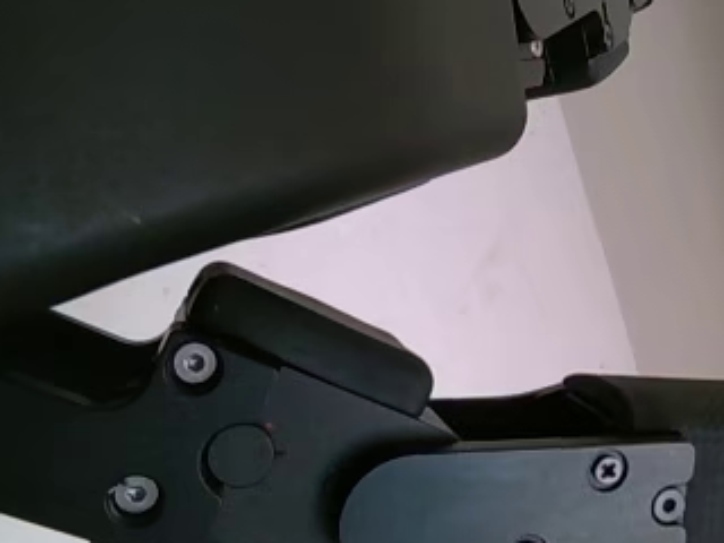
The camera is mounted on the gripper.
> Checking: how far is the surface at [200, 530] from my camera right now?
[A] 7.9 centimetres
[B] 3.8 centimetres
A
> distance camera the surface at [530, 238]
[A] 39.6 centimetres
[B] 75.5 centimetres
A
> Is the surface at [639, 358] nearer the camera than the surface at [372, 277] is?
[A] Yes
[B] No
B
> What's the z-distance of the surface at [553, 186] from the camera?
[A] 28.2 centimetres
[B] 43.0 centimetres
B
